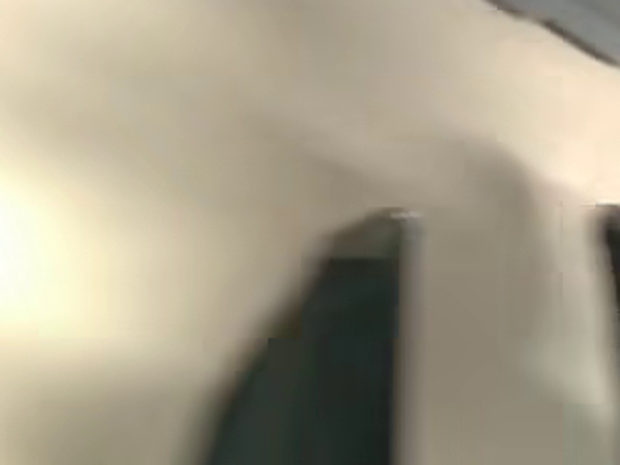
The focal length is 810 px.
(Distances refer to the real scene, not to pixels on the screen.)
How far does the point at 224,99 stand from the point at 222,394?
3.9 centimetres

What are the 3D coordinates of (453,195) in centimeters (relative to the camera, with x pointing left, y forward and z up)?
(-2.0, 11.1, 0.5)

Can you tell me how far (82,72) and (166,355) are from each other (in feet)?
0.126

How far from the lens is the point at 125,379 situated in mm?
100

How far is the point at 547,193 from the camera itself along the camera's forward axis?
0.374ft

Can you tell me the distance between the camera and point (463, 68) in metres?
0.117

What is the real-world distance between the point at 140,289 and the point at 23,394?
0.017 m

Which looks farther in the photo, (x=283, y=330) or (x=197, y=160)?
(x=197, y=160)

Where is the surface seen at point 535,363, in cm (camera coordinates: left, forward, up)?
(-3.0, 10.4, -1.7)

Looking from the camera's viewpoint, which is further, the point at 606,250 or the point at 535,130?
the point at 535,130

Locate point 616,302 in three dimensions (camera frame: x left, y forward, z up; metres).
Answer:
(-0.035, 0.089, -0.008)

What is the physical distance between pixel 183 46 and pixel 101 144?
1.7 centimetres

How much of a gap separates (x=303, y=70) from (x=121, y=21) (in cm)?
2.5

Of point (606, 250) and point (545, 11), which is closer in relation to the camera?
point (606, 250)

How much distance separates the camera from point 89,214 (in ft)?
0.343

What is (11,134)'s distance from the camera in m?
0.106

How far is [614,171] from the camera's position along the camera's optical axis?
4.59 inches

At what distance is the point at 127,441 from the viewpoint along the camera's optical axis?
0.323ft

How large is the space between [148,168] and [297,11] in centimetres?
3.1

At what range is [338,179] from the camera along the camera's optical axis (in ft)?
0.360

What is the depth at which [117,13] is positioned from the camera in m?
0.111
